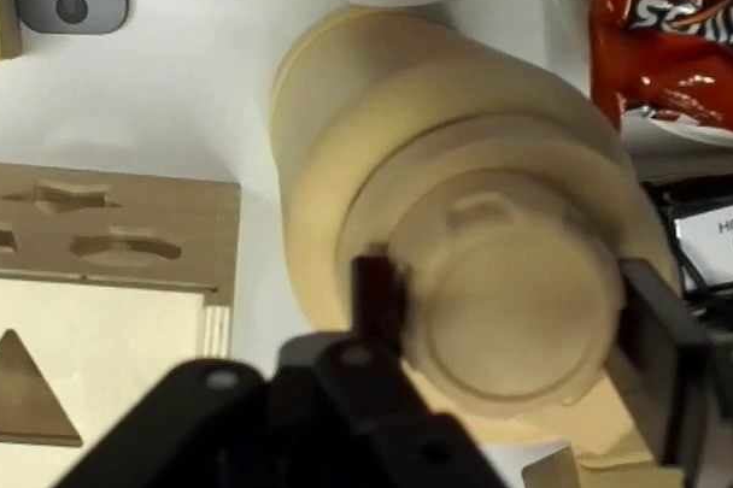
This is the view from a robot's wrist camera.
1. Is the breadth of the cap @ (504, 259) smaller than 70 mm? Yes or no?
Yes
2. How far away from the viewer does the cap @ (504, 259) sit? A rough figure will do.
147 mm
